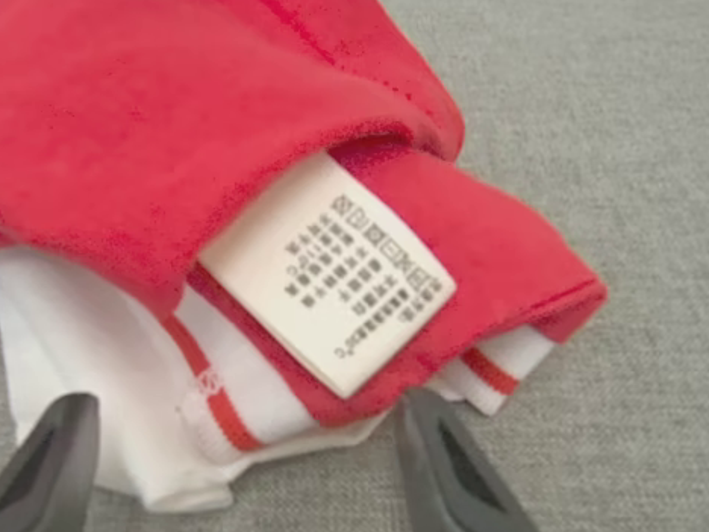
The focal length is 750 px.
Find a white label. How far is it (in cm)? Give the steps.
Pixel: (326, 275)
Edge pixels: (258, 200), (404, 346)
Apparent span = √((404 - 258)² + (346 - 200)²) = 206 px
True span ≈ 3.0 cm
Depth = focal length · true span / apparent span = 750 · 3.0 / 206 = 10.9 cm
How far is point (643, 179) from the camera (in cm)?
17.3
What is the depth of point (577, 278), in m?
0.116
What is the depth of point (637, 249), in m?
0.157
